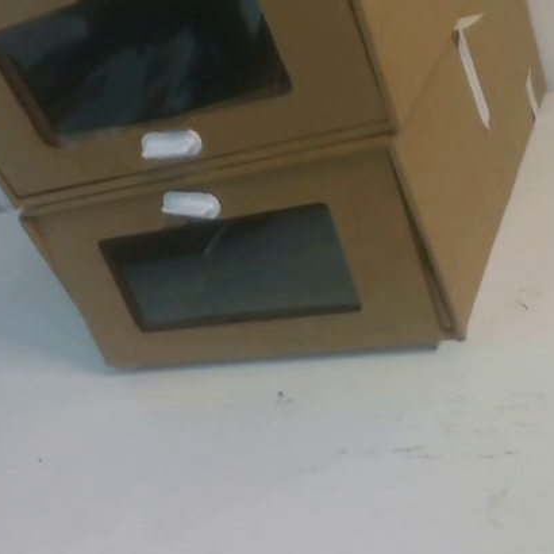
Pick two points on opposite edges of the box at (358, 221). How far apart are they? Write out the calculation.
True size ≈ 37.1 cm
Opposite edges: (98, 341), (524, 146)
Size in pixels = √((524 − 98)² + (341 − 146)²) = 469 px
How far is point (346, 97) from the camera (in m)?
0.429
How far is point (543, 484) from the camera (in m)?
0.399
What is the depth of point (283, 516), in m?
0.447
